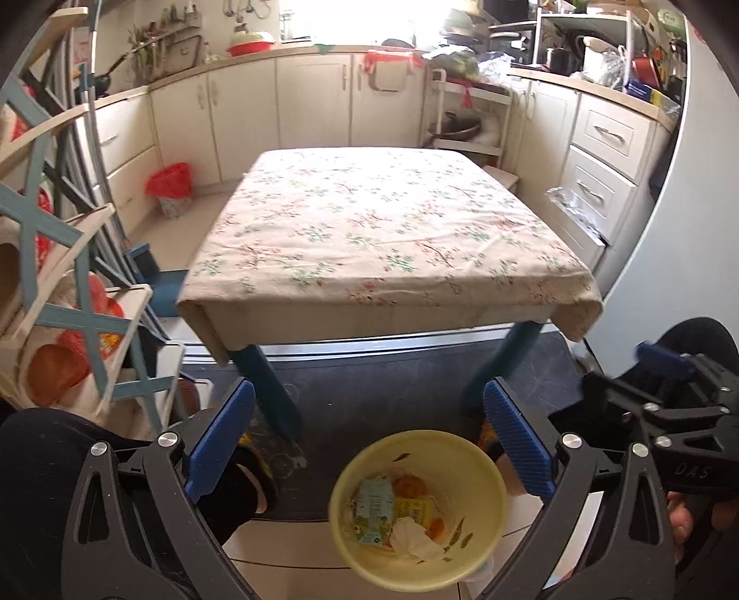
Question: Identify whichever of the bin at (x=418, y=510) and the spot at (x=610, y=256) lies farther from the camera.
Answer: spot at (x=610, y=256)

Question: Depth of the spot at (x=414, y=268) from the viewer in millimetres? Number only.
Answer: 284

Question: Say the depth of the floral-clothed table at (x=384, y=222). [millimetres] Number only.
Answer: 356

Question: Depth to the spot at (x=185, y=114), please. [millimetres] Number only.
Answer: 1034

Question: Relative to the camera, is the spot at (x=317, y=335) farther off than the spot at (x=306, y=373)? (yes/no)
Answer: no

